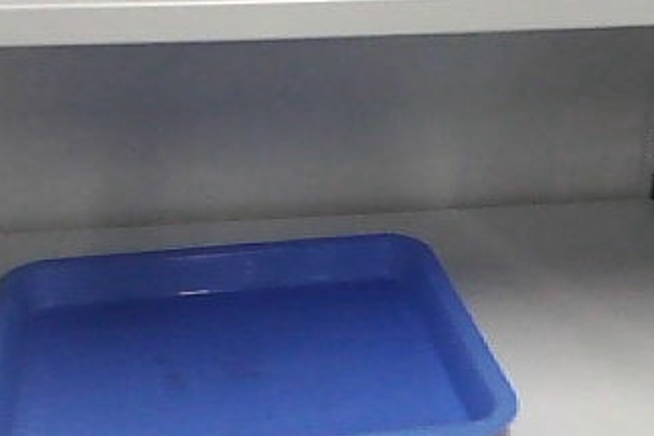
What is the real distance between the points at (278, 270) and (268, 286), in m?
0.019
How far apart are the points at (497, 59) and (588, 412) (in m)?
0.391
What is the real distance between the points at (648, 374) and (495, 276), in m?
0.164
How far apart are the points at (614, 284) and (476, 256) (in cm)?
11.7
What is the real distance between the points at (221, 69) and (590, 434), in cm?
46.1
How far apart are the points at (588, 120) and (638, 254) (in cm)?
16.9
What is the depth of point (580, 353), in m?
0.712
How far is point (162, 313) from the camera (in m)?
0.749
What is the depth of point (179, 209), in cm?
92.5
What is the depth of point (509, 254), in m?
0.844
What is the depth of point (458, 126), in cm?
94.2
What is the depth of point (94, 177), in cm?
90.4
